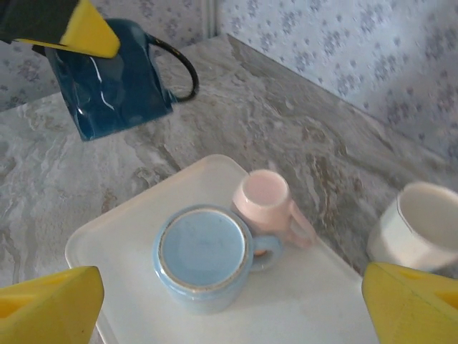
Prompt: From the camera's perspective, should a hand pushing the dark blue mug at (114, 79) sideways away from the gripper start on its right or left side?
Response: Right.

Prompt: If I want to set a napkin beside the dark blue mug at (114, 79) on the side facing the light blue mug at (204, 251), which side of the dark blue mug at (114, 79) is that in the image, right or left?
Response: Right.

